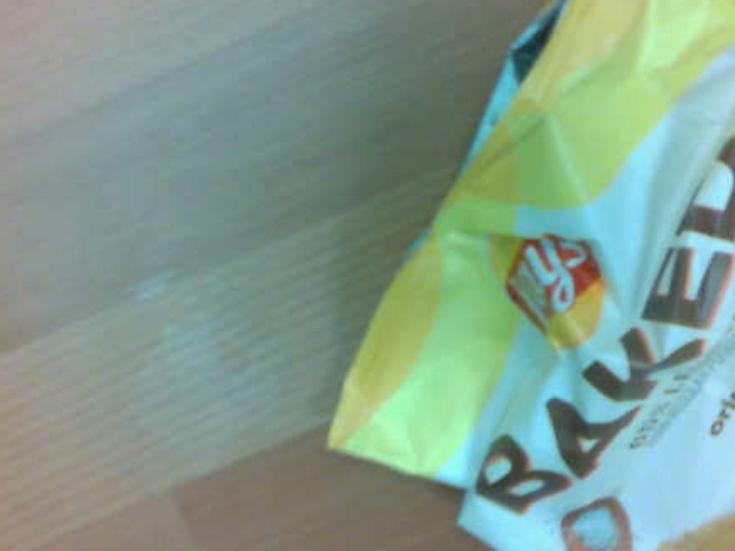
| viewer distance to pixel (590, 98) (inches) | 7.4 |
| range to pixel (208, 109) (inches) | 8.5 |
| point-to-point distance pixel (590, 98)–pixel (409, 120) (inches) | 1.7 |
